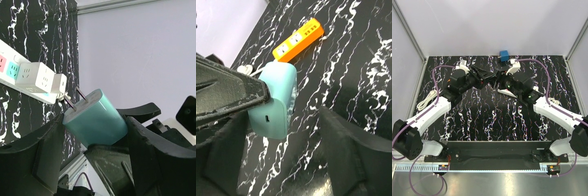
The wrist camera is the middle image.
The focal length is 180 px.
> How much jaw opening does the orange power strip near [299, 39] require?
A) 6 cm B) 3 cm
A
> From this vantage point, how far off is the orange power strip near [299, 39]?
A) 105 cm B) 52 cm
B
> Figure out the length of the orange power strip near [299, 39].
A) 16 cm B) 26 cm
A
